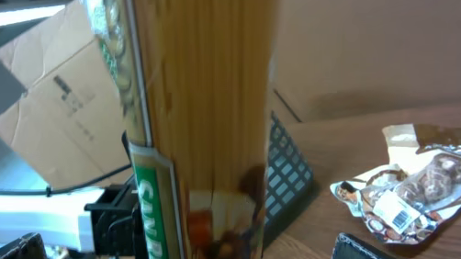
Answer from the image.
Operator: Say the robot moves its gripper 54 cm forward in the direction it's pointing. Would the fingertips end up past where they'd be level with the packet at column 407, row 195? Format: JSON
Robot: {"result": true}
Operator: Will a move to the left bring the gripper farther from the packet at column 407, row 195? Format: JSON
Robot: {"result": true}
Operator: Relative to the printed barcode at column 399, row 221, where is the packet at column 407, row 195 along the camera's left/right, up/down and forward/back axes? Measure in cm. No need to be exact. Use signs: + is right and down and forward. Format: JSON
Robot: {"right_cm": 2, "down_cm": -3, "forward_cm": 2}
